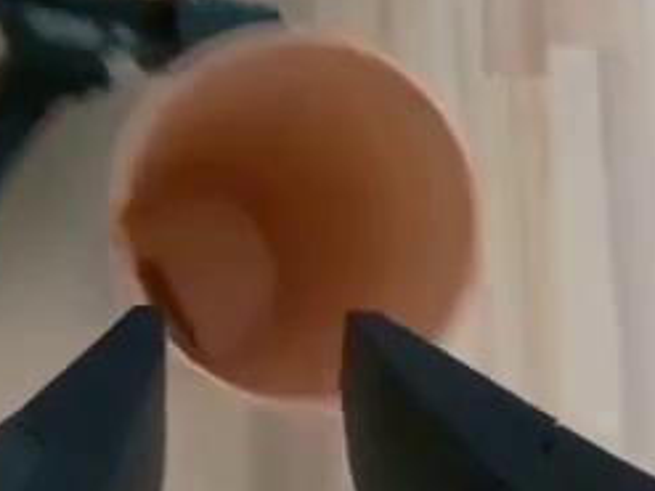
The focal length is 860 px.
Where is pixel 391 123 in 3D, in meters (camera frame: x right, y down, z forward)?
(0.013, -0.027, 0.196)

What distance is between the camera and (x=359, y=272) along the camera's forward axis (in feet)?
0.75

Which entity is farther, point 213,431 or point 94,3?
point 213,431

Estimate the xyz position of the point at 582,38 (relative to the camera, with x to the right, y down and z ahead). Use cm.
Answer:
(9.6, -8.0, 35.4)

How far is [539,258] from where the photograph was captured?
0.34 meters

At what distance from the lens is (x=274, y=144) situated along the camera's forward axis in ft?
0.77

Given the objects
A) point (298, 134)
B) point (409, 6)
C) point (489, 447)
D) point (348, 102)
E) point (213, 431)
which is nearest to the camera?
point (489, 447)

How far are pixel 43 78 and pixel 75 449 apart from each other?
164 mm

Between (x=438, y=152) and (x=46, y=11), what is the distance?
10.4 cm

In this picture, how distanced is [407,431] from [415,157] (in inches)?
4.69

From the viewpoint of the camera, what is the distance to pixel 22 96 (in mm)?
213

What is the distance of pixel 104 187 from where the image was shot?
28.6 centimetres

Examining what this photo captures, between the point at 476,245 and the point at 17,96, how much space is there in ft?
0.39

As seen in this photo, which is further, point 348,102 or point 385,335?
point 348,102

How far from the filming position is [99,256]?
0.28 metres

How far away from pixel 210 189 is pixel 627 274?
16.7 centimetres

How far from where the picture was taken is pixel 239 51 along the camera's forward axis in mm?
174

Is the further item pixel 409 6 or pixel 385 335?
pixel 409 6

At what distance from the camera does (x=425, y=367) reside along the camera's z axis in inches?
3.53

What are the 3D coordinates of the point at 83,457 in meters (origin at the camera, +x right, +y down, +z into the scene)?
(-0.019, 0.017, 0.065)

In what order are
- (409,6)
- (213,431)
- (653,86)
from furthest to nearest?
(653,86) → (409,6) → (213,431)

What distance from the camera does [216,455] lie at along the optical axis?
0.29 m

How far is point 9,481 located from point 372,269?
0.17 metres
